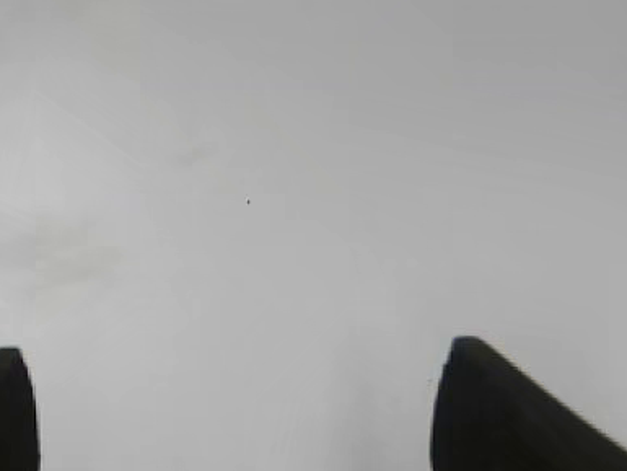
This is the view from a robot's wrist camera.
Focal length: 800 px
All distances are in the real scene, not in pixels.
Straight-line distance, the spot at pixel (57, 330) to the spot at pixel (476, 54): twenty-six centimetres.
The distance between the lens and the spot at pixel (248, 132) is forty-one centimetres.
Seen from the camera, the spot at pixel (420, 277) lies further off than the spot at pixel (619, 463) by about thirty-two centimetres.
The Euclidean distance from the spot at pixel (619, 463) to the spot at pixel (477, 228) measures thirty-three centimetres.
The spot at pixel (57, 330) is at a depth of forty centimetres.
